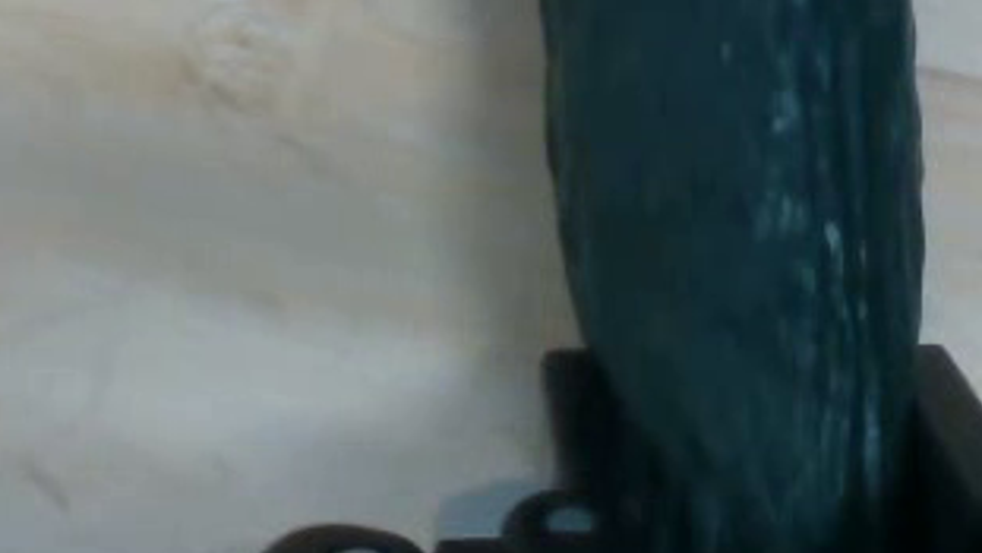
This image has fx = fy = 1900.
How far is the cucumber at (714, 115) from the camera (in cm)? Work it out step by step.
Physical size ≈ 3.6 cm
Edges: (547, 133), (918, 94)
Apparent size = √((918 − 547)² + (133 − 94)²) = 373 px
Depth = focal length × physical size ÷ apparent size = 1900 × 3.6 ÷ 373 = 18.3 cm
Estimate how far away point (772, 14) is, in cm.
18.1
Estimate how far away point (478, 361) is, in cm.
21.5
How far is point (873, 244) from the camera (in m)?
0.180
